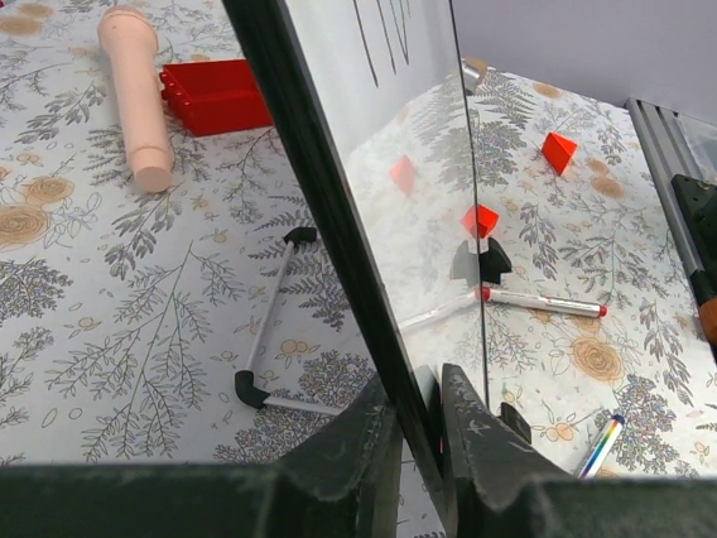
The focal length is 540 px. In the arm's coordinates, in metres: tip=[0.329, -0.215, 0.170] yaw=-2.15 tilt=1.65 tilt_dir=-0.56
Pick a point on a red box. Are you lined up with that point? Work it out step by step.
Red box: at (211, 94)
Spot straight below the gripper: (420, 377)
Gap right in the picture ~ -0.169 m
Gap up in the picture ~ 0.386 m
Picture right, in the arm's axes = (cos(yaw), sin(yaw)) = (cos(-2.15), sin(-2.15)) = (-0.547, -0.837)
Picture up, in the arm's axes = (-sin(yaw), cos(yaw)) = (0.837, -0.547)
Move = gap right * picture right + gap up * picture up = -0.169 * (-0.547, -0.837) + 0.386 * (0.837, -0.547) = (0.416, -0.070) m
Target = tip + move = (0.329, -0.215) + (0.416, -0.070) = (0.745, -0.285) m
Length of the move = sqrt(0.416**2 + (-0.070)**2) = 0.422 m
Lined up (within 0.02 m)? 0.422 >= 0.02, so no
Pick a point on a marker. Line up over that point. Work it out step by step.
Marker: at (616, 422)
Spot straight below the gripper: (420, 377)
Gap right in the picture ~ 0.165 m
Gap up in the picture ~ 0.107 m, ignoring height (the point only appears below the landing spot because of the viewpoint)
Picture right, in the arm's axes = (cos(yaw), sin(yaw)) = (cos(-2.15), sin(-2.15)) = (-0.547, -0.837)
Picture up, in the arm's axes = (-sin(yaw), cos(yaw)) = (0.837, -0.547)
Move = gap right * picture right + gap up * picture up = 0.165 * (-0.547, -0.837) + 0.107 * (0.837, -0.547) = (-0.001, -0.197) m
Target = tip + move = (0.329, -0.215) + (-0.001, -0.197) = (0.328, -0.412) m
Length of the move = sqrt((-0.001)**2 + (-0.197)**2) = 0.197 m
Already lined up (within 0.02 m)? 0.197 >= 0.02, so no
